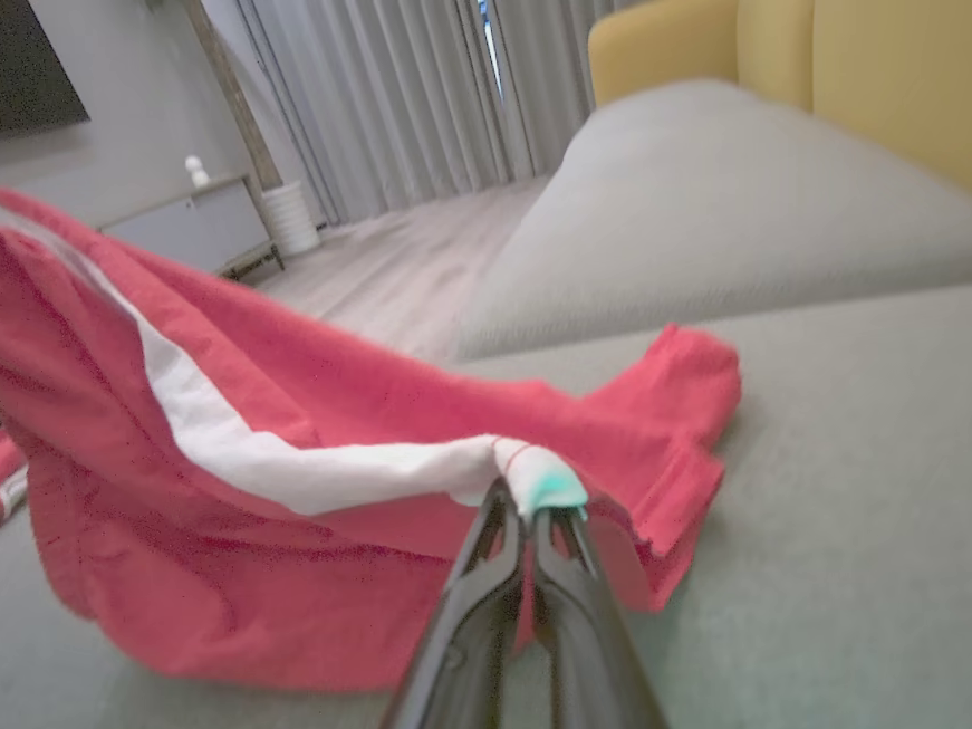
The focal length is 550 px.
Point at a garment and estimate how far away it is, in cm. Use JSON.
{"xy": [260, 456], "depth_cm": 14.7}
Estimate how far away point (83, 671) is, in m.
0.221
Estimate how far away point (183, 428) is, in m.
0.161
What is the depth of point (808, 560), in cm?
17.7
